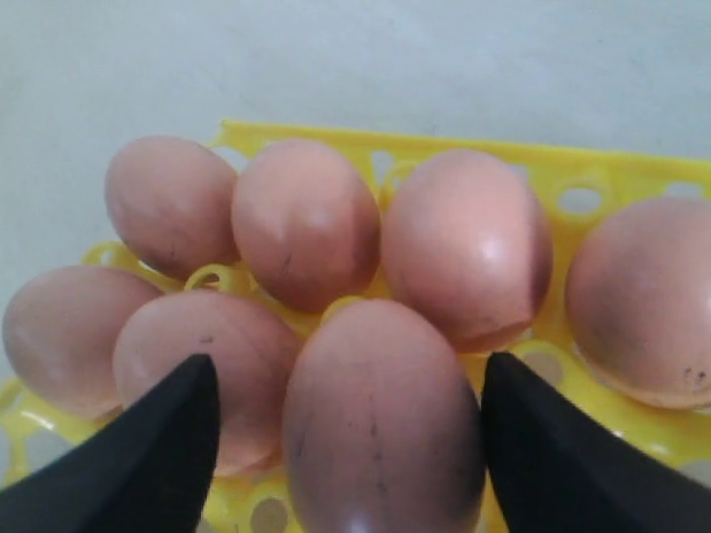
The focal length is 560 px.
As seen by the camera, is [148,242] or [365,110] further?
[365,110]

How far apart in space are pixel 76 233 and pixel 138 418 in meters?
0.221

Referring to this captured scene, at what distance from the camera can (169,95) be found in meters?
0.316

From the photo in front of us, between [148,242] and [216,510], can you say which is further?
[148,242]

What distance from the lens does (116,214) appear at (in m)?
0.181

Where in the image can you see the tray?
[582, 174]

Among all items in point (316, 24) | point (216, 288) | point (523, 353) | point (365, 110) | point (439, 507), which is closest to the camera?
point (439, 507)

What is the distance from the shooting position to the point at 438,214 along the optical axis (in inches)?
4.94

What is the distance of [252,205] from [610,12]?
192 mm

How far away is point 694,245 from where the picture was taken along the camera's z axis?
4.27 inches

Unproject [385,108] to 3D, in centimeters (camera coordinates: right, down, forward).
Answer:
(1.4, -7.2, 25.6)

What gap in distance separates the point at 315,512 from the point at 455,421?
0.096 feet

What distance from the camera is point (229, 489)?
13.8 centimetres

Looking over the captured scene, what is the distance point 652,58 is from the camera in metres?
0.224

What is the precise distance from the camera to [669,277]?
107 mm

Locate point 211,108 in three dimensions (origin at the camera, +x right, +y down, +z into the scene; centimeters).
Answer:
(-7.6, -8.4, 29.8)

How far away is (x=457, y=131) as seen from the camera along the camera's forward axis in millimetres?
235
